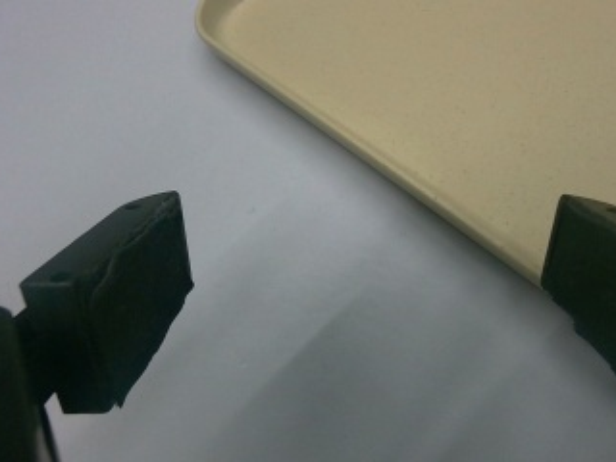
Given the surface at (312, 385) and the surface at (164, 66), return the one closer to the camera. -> The surface at (312, 385)
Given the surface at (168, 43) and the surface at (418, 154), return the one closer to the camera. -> The surface at (418, 154)
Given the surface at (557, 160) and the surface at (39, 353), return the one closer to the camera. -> The surface at (39, 353)
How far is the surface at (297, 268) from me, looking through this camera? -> Approximately 14.5cm
